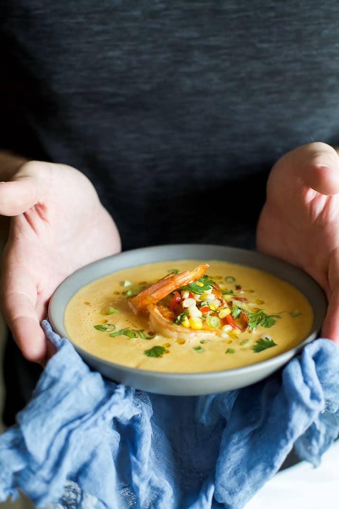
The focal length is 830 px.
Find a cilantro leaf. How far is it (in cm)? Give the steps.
Position in the image: (256, 318)
Endpoints: (232, 312), (275, 322)
Span in the image = sqrt((275 - 232)**2 + (322 - 312)**2) = 44 px
Real span ~ 3.3 cm
Distance = focal length * real span / span in the image = 830 * 3.3 / 44 = 62.2 cm
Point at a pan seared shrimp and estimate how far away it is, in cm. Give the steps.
Position in the image: (165, 287)
Endpoints: (131, 306), (208, 265)
Span in the image = sqrt((208 - 131)**2 + (306 - 265)**2) = 87 px
Real span ~ 6.7 cm
Distance = focal length * real span / span in the image = 830 * 6.7 / 87 = 63.9 cm
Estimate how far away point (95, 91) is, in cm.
72.6
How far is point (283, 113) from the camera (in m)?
0.732
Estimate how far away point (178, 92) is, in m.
0.724
